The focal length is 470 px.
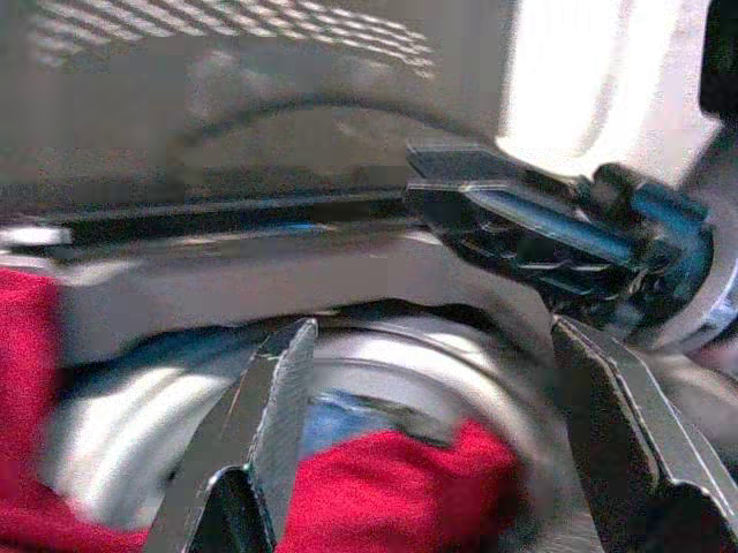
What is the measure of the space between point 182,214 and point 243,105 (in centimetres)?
9.2

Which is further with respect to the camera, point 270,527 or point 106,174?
point 106,174

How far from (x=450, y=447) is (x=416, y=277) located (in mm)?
189

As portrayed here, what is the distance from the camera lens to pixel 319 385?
0.50 metres

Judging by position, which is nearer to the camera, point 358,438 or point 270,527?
point 270,527

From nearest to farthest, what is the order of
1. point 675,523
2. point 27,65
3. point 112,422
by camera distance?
point 675,523, point 27,65, point 112,422

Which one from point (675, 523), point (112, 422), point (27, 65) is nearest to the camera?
point (675, 523)

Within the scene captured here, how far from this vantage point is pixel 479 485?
1.361 ft

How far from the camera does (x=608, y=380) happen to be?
0.262 ft

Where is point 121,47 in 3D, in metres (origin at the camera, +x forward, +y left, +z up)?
(0.293, 0.157, 0.143)

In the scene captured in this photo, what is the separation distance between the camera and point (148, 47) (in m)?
0.30

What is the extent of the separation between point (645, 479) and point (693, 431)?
0.036 feet

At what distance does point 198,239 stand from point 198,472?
31.7 centimetres

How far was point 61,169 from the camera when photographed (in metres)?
0.31

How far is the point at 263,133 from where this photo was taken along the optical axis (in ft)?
1.17

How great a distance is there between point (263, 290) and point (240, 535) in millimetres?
329

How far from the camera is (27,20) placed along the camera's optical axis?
10.61 inches

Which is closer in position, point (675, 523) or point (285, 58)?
point (675, 523)

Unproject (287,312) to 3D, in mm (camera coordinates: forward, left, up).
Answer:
(415, 75, -33)

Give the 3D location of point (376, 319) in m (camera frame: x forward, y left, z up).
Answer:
(0.482, -0.004, -0.046)

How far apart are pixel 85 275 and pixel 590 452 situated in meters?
0.33

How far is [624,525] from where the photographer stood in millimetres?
75

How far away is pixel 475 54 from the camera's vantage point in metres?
0.39
